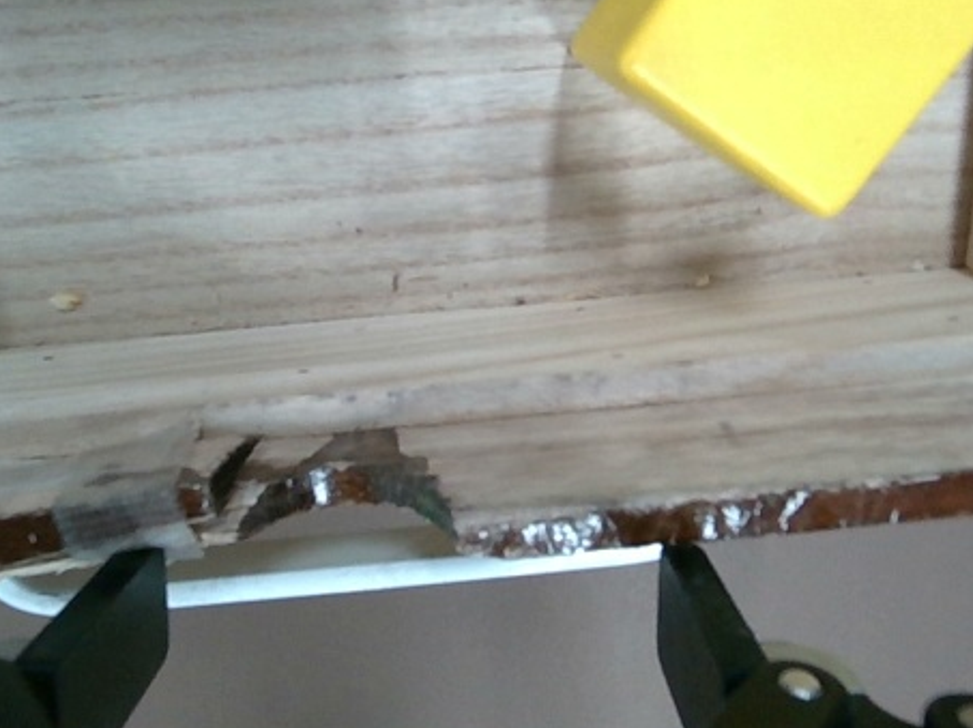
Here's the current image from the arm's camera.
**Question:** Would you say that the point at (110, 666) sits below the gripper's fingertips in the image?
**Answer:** yep

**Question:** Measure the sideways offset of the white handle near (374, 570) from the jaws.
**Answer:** 1.0 cm to the left

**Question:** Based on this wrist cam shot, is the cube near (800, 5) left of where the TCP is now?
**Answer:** nope

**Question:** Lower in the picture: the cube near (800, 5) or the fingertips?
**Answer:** the fingertips

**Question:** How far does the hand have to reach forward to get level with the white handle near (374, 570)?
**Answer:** 1.8 cm

